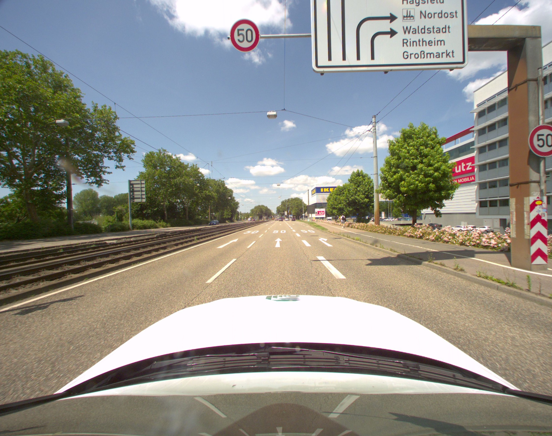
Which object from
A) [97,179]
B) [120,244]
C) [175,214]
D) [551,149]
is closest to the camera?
[551,149]

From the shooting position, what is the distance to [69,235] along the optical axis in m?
22.4

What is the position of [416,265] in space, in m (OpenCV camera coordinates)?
(4.37, 1.55, 6.61)

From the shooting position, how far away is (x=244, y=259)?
8171mm

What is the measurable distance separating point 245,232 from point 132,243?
11.3 m

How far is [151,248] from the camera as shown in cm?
1243

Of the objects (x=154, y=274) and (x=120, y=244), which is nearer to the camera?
(x=154, y=274)

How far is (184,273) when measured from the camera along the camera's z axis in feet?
20.2

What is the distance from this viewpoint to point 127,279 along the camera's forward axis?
18.7ft

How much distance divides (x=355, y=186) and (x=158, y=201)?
3965cm

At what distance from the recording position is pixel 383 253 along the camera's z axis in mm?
8970

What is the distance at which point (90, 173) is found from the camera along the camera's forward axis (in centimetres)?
2030

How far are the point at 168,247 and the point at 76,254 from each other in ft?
14.9

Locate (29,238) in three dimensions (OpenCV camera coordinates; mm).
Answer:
(-22582, 1891, 18603)

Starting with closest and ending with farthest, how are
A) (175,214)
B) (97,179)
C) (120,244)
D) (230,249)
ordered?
(230,249) < (120,244) < (97,179) < (175,214)

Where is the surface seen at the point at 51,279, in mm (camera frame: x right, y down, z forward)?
(-6343, 1729, 5729)

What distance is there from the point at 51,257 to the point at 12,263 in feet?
4.78

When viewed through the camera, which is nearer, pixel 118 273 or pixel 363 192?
pixel 118 273

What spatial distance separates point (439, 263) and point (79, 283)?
10.0 meters

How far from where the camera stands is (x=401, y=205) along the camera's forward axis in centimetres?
1400

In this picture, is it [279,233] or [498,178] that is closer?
[279,233]

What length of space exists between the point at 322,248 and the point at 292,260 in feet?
11.0

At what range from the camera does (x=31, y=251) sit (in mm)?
11343
